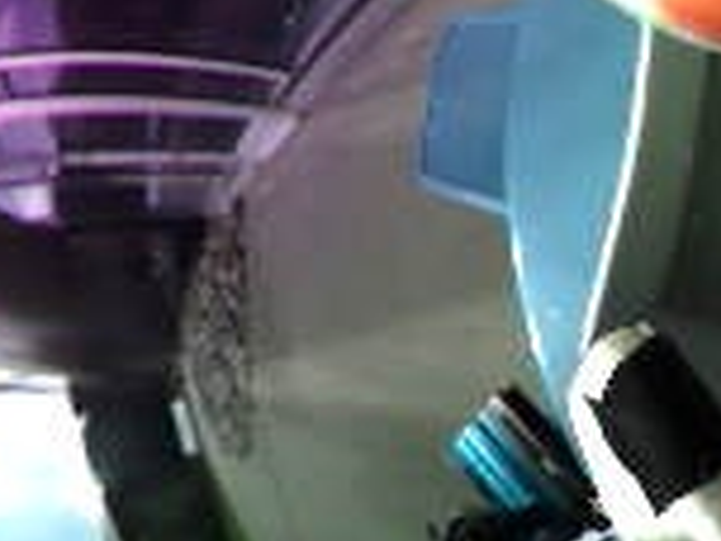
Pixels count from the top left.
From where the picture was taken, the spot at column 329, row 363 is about 8.4 feet away.
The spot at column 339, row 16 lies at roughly 5.5 feet from the camera.
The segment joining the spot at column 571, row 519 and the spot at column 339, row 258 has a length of 6.6 feet.
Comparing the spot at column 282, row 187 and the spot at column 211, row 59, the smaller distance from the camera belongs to the spot at column 211, row 59.
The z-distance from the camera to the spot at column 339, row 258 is 7.5 feet.
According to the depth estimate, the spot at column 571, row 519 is 1.1 feet from the camera.
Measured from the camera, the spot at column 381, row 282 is 6.3 feet away.
